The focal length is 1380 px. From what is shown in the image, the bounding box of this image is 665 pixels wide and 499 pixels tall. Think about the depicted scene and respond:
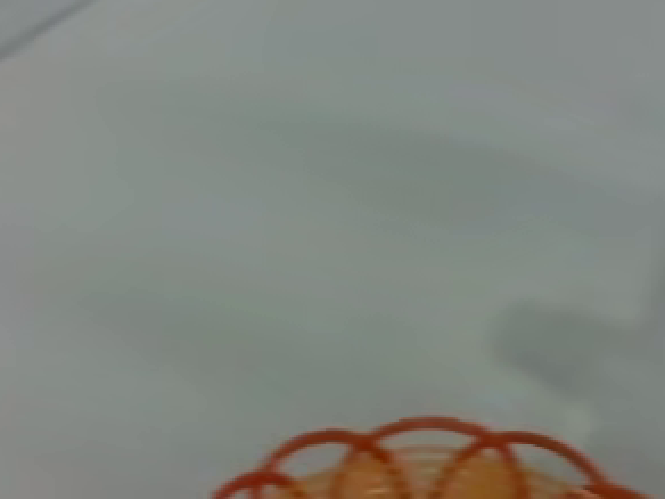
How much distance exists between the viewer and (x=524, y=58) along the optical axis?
0.76 meters

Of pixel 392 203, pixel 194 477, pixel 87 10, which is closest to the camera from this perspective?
pixel 194 477

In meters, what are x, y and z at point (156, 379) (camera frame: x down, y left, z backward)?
(0.045, 0.062, -0.481)

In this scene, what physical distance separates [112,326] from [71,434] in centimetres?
6.3

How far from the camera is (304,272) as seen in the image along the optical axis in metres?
0.55

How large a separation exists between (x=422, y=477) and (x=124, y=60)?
0.37 metres

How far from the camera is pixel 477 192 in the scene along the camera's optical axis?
620 mm

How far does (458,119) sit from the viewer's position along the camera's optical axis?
2.241ft

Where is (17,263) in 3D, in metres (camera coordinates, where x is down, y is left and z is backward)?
(0.005, 0.122, -0.534)

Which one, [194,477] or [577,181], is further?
[577,181]

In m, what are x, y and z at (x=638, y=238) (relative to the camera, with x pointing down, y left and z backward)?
(-0.005, -0.132, -0.603)

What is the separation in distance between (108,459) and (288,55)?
33.6 centimetres

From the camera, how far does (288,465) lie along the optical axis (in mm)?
437

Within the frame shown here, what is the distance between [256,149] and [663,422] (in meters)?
0.23

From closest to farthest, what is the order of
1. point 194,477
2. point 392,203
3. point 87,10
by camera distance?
point 194,477
point 392,203
point 87,10

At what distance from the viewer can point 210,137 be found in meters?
0.64

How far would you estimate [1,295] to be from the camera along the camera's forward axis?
51.5 cm

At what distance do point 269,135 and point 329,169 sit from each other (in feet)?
0.13

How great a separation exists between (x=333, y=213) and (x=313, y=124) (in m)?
0.08

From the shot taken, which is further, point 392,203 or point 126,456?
point 392,203

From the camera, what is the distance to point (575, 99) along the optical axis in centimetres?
72.0

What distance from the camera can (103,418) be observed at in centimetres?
46.0
